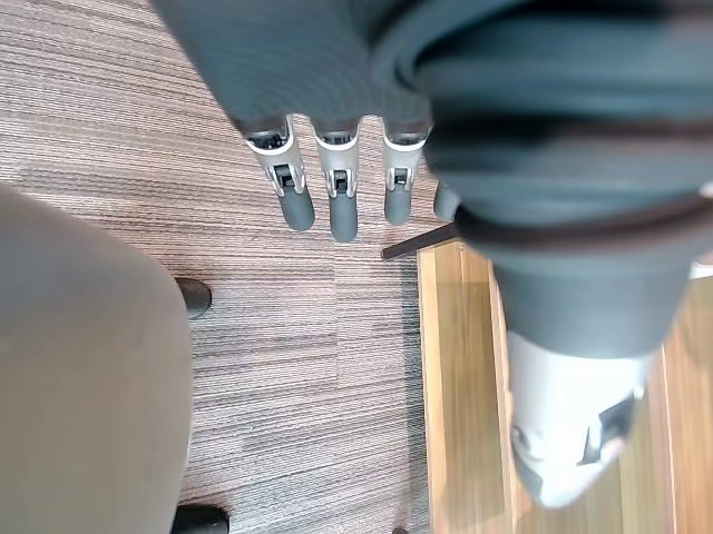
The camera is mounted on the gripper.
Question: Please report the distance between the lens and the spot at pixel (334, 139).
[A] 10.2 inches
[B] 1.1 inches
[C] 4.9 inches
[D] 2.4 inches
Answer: [C]

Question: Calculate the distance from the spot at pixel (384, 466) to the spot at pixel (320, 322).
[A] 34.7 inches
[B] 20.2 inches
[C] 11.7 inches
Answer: [C]

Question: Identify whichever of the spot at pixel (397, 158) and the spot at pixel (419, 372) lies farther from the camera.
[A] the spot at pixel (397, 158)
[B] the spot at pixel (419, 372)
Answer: [B]

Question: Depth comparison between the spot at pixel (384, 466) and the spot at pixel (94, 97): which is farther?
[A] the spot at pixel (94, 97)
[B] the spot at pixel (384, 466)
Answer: [B]

